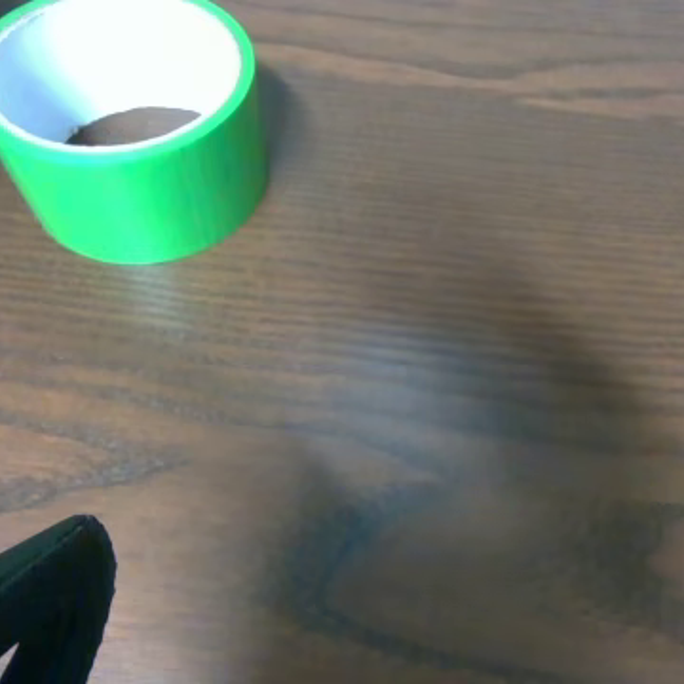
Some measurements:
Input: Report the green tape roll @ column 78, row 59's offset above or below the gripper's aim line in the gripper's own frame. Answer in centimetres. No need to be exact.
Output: Up by 7cm.
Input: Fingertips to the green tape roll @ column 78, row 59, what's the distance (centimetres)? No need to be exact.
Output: Approximately 23cm.
